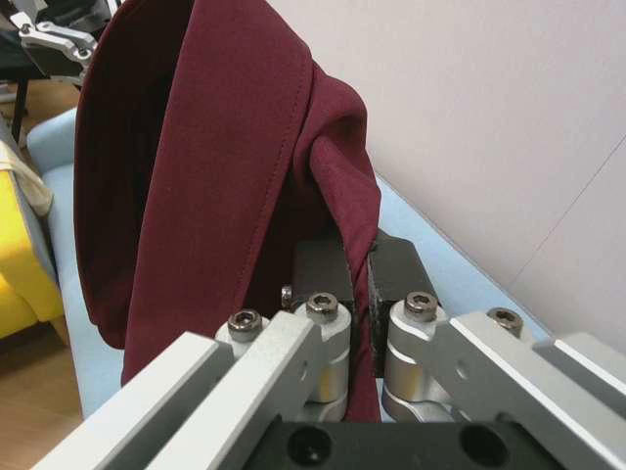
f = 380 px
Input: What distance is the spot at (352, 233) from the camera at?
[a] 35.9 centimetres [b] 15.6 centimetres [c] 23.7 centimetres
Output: [b] 15.6 centimetres
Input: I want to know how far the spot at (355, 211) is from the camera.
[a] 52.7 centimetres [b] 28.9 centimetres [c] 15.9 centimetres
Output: [c] 15.9 centimetres
